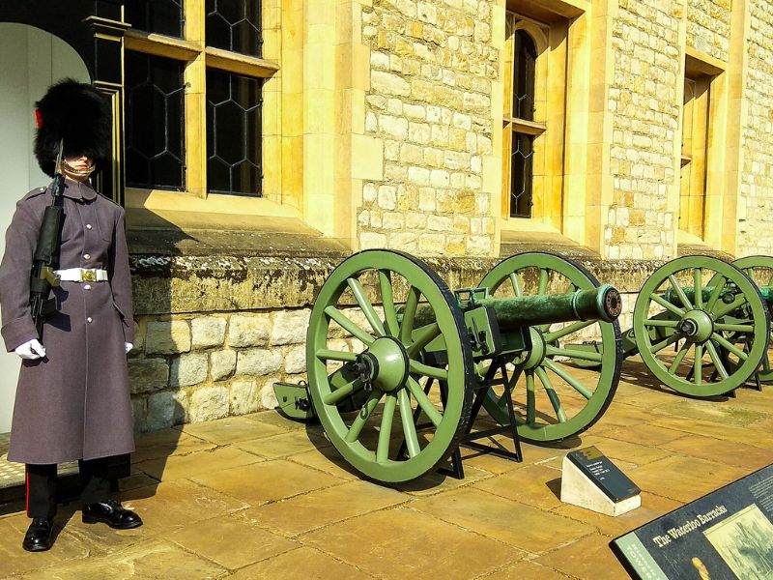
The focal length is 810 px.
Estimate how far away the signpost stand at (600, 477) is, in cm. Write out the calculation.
Endpoints: (560, 490), (641, 490)
Real span ≈ 33.4 cm
Span in pixels = 641 − 560 = 81 px
Depth = focal length × real span ÷ span in pixels = 810 × 33.4 ÷ 81 = 334.0 cm
